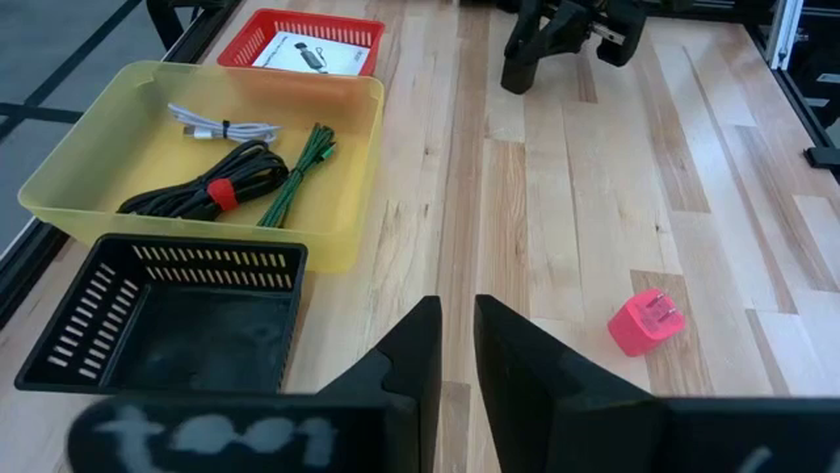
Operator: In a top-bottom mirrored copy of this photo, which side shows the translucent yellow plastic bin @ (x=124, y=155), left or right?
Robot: left
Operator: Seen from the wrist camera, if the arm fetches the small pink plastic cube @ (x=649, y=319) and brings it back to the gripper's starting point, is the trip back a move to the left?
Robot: yes
